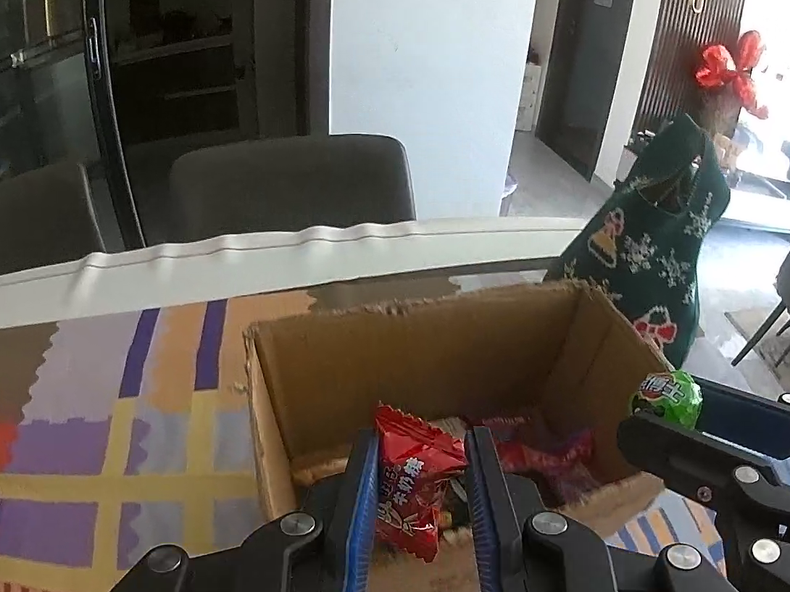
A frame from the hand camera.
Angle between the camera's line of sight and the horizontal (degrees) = 39°
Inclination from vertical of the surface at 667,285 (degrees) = 20°
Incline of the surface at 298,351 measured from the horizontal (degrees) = 90°
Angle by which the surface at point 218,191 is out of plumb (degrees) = 27°
